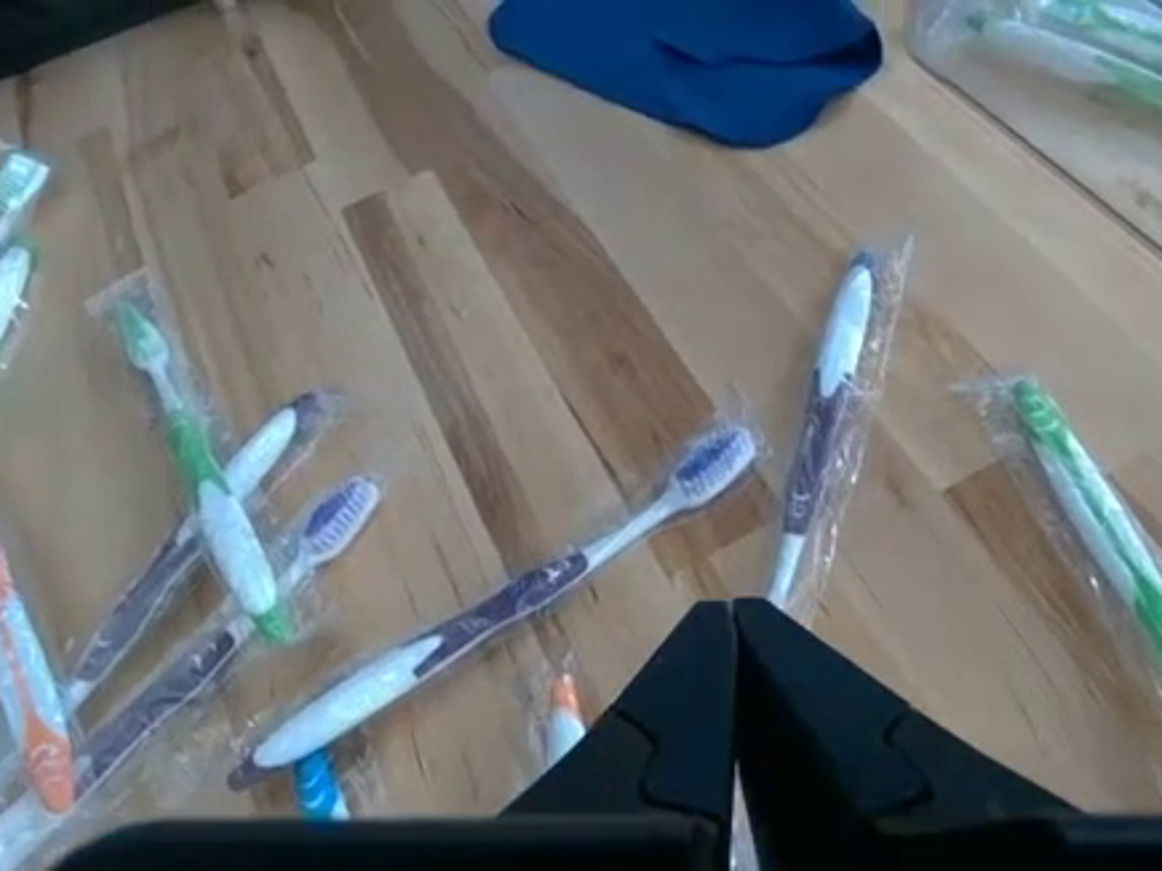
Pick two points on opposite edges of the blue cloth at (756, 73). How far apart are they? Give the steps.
True span ≈ 14.7 cm
Endpoints: (551, 73), (872, 73)
Span in the image = 872 - 551 = 321 px
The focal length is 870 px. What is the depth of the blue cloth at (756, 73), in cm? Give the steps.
Depth = focal length · true span / span in the image = 870 · 14.7 / 321 = 39.8 cm
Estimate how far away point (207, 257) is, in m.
0.374
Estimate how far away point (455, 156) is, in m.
0.387
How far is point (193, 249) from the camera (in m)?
0.377
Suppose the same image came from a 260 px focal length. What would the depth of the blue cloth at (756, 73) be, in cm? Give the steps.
Depth = focal length · true span / span in the image = 260 · 14.7 / 321 = 11.9 cm
